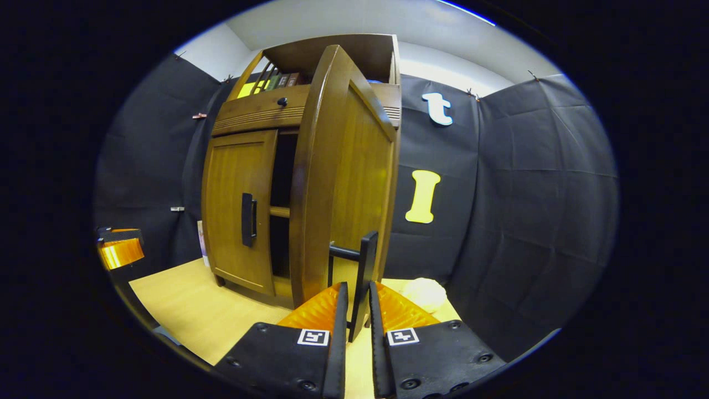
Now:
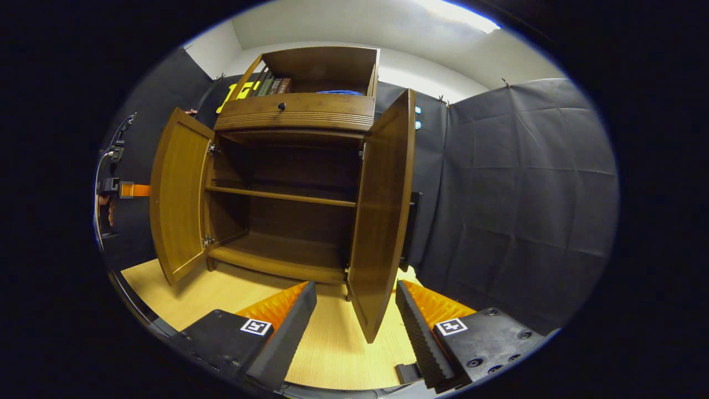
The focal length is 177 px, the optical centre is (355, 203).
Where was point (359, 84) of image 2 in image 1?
[379, 75]
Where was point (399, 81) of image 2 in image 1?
[422, 73]
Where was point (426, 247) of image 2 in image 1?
[458, 258]
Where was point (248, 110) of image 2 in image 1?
[246, 110]
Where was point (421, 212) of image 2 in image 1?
[455, 219]
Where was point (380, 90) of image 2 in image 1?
[404, 81]
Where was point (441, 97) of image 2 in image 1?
[469, 90]
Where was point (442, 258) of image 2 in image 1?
[475, 271]
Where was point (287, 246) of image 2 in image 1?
hidden
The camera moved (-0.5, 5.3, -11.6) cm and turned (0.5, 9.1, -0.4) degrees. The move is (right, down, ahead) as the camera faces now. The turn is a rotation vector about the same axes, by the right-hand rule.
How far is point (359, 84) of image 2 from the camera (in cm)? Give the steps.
In image 1: (379, 75)
Lens distortion: too large to triangulate
Depth ≈ 78.5 cm
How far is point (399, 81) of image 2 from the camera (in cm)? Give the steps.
In image 1: (422, 73)
Lens distortion: too large to triangulate
Depth ≈ 107.3 cm
